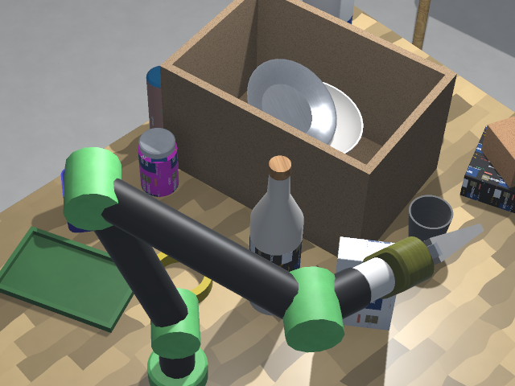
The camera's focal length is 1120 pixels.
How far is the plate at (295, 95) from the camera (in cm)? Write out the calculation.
Actual size ≈ 15.9 cm
Edge pixels: (253, 73), (336, 116)
Apparent size = sqrt((336 - 253)^2 + (116 - 73)^2) = 93 px
Depth = focal length * actual size / apparent size = 1120 * 15.9 / 93 = 191.5 cm
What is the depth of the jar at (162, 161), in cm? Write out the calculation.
Actual size ≈ 6.0 cm
Edge pixels: (139, 163), (177, 161)
Apparent size = sqrt((177 - 139)^2 + (163 - 161)^2) = 38 px
Depth = focal length * actual size / apparent size = 1120 * 6.0 / 38 = 176.8 cm
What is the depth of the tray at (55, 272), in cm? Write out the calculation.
Actual size ≈ 20.7 cm
Edge pixels: (10, 256), (130, 300)
Apparent size = sqrt((130 - 10)^2 + (300 - 256)^2) = 128 px
Depth = focal length * actual size / apparent size = 1120 * 20.7 / 128 = 181.1 cm
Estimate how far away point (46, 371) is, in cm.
163.0
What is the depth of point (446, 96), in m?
1.748
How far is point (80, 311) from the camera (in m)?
1.697
